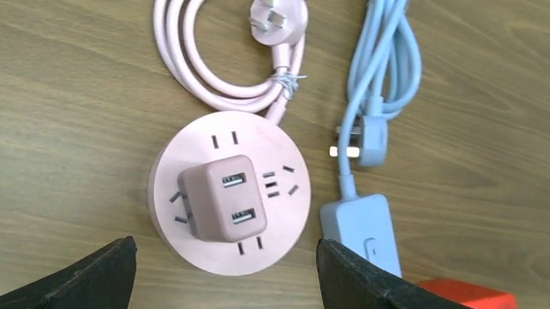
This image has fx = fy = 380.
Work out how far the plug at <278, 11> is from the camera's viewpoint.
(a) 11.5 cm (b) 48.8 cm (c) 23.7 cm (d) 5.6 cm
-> c
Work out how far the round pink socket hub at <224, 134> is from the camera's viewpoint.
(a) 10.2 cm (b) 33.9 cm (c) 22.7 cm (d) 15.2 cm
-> c
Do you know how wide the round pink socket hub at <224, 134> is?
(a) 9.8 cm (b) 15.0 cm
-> a
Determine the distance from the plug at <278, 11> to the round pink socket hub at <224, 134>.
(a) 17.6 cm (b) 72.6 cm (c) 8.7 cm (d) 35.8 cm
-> c
